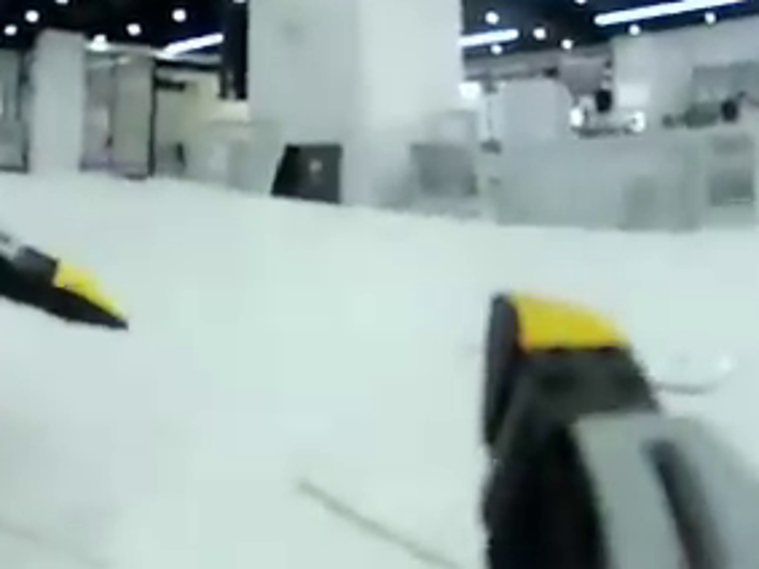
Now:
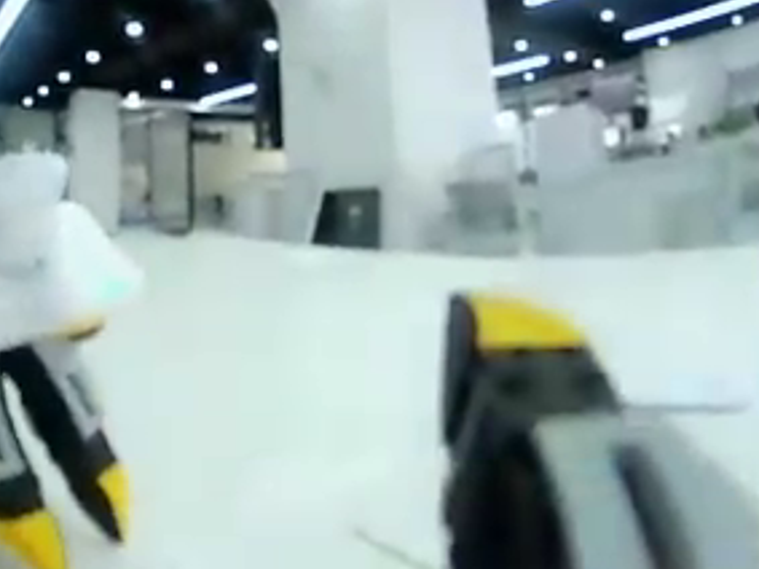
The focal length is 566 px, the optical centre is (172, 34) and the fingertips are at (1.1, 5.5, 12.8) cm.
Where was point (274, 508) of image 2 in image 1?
[229, 467]
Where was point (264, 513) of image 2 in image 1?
[217, 473]
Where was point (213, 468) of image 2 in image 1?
[167, 423]
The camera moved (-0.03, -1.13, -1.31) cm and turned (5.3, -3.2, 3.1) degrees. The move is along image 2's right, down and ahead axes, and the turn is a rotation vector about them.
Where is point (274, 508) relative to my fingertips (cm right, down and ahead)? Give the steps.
Match in image 1: (229, 467)
Lens distortion: too large to triangulate
Estimated depth ~ 22.6 cm
Right of the camera ~ 5.6 cm
Down from the camera ~ 26.1 cm
From the fingertips = (right, down, depth) - fingertips = (5.6, 26.1, 22.6) - (1.1, 5.5, 12.8) = (4.5, 20.6, 9.8) cm
Between the fingers? no
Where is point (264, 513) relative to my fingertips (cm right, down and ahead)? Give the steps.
Match in image 1: (217, 473)
Lens distortion: too large to triangulate
Estimated depth ~ 22.1 cm
Right of the camera ~ 4.9 cm
Down from the camera ~ 26.0 cm
From the fingertips = (right, down, depth) - fingertips = (4.9, 26.0, 22.1) - (1.1, 5.5, 12.8) = (3.8, 20.5, 9.3) cm
Between the fingers? no
